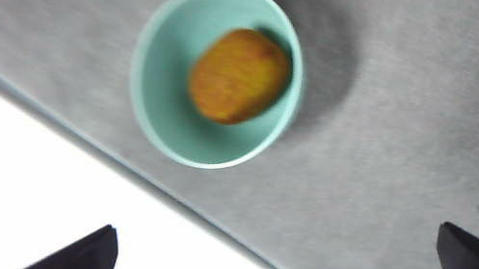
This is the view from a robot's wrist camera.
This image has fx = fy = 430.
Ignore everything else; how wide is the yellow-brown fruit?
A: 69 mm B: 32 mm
A: 69 mm
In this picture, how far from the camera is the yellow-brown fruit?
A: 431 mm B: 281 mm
B: 281 mm
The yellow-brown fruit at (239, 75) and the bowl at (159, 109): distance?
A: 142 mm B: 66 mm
B: 66 mm
